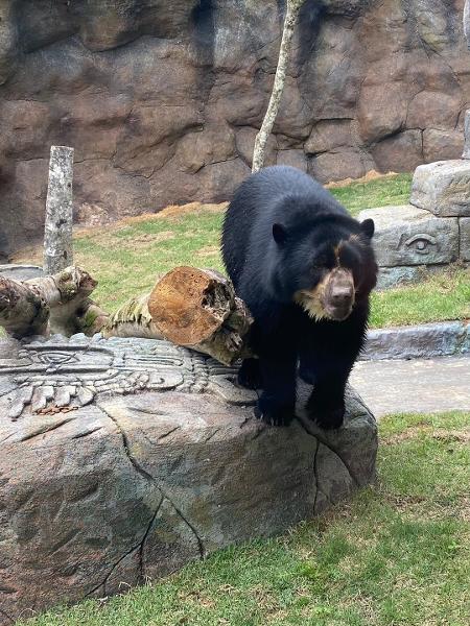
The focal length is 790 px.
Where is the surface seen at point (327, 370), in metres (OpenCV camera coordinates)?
(0.44, 0.27, 3.70)

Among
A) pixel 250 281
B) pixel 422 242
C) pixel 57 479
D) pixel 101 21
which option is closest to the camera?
pixel 57 479

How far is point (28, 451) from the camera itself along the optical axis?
3102 mm

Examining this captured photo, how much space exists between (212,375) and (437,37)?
11.9 metres

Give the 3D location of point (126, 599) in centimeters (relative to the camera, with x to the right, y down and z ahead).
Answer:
(-44, 116, 319)

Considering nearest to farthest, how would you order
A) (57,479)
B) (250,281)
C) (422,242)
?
(57,479) < (250,281) < (422,242)

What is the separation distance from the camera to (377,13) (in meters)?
14.0

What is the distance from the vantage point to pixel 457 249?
8375 mm

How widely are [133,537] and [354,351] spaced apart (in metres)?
1.30

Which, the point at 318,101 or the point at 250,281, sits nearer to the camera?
the point at 250,281

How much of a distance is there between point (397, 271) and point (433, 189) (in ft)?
3.24

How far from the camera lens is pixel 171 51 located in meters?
13.4

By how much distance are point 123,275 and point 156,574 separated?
7.65 meters

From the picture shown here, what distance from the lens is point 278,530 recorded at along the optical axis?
3662 millimetres

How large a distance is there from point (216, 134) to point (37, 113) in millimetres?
3125

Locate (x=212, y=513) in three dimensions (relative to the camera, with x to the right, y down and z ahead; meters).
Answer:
(-0.10, 0.88, 3.44)

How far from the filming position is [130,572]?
129 inches

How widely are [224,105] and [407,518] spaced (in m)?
11.3

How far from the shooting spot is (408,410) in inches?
219

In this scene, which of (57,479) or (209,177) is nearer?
(57,479)

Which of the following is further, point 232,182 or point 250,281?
point 232,182

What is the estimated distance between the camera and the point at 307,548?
356 cm

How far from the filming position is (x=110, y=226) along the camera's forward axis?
13.4 m
